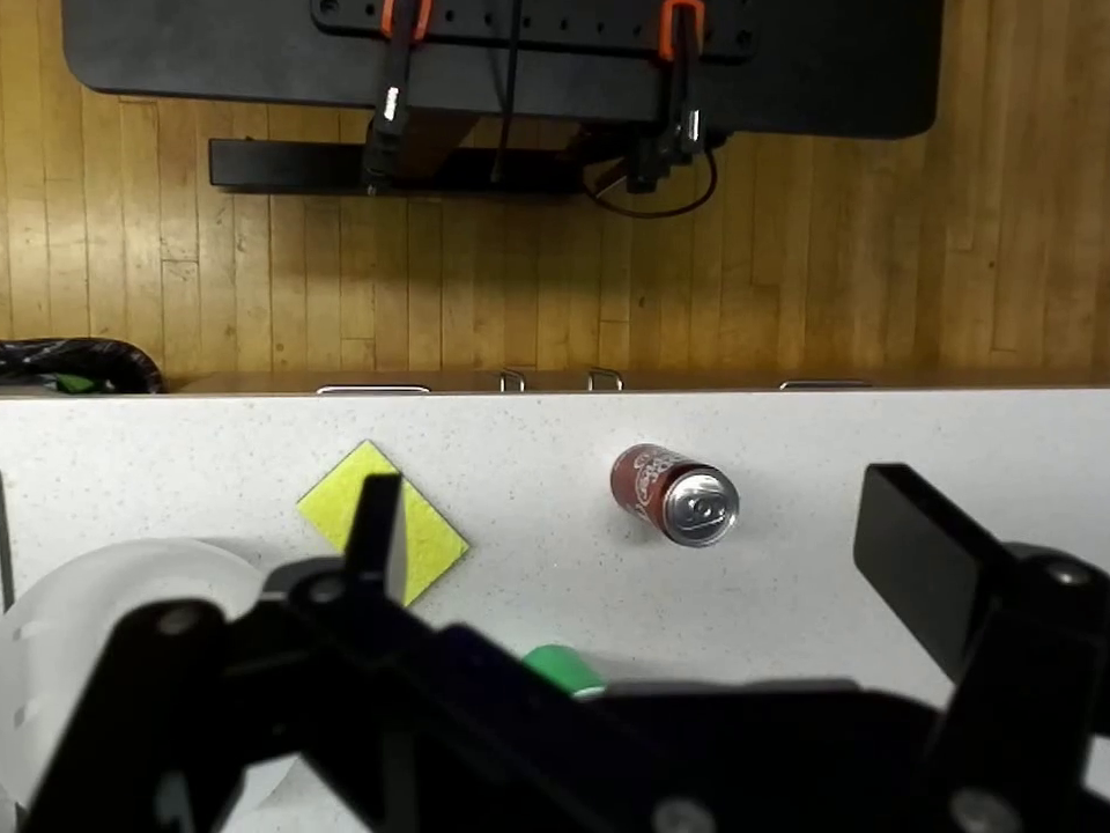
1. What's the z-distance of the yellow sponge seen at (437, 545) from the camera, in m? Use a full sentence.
The range from the camera to the yellow sponge seen at (437, 545) is 0.626 m.
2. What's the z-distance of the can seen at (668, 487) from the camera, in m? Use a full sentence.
The range from the camera to the can seen at (668, 487) is 0.557 m.
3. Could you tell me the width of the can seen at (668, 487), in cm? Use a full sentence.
From the image, the width of the can seen at (668, 487) is estimated at 5.2 cm.
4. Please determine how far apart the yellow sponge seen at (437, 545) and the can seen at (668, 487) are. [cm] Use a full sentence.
The vector from the yellow sponge seen at (437, 545) to the can seen at (668, 487) has a length of 17.6 cm.
